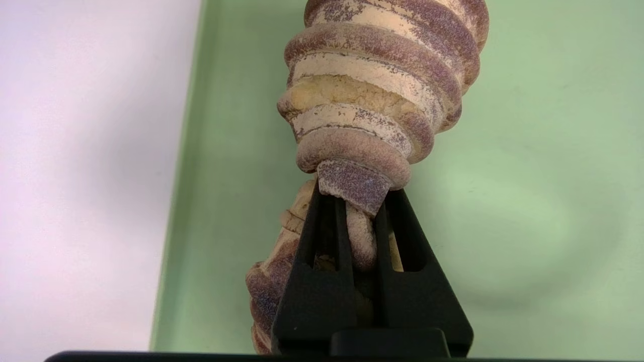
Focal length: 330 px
Q: Please estimate how far the spot at pixel <352, 15> lies from the spot at pixel <548, 27>. [cm]
A: About 10.5 centimetres.
Q: Please estimate how far the spot at pixel <267, 208> lies from the spot at pixel <43, 290>. [cm]
A: About 13.7 centimetres.
Q: Please estimate how far the spot at pixel <252, 74> lies from the spot at pixel <586, 36>. [cm]
A: About 15.2 centimetres.
